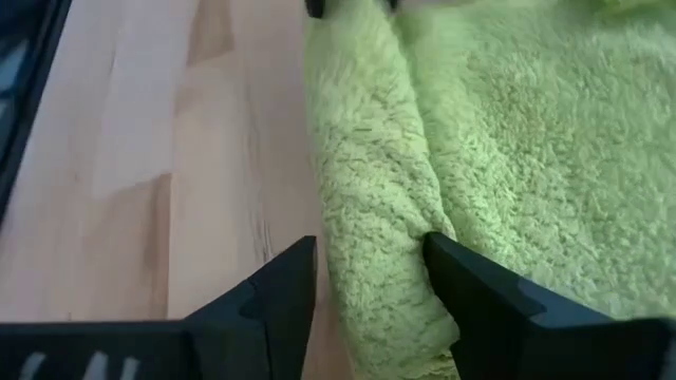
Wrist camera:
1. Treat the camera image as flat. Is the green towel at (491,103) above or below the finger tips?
above
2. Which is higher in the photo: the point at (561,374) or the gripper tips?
the gripper tips
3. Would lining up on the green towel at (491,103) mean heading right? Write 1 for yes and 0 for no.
1
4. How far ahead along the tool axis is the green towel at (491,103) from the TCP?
~0.053 meters
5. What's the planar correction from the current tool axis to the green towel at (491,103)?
0.053 meters to the right / 0.039 meters up
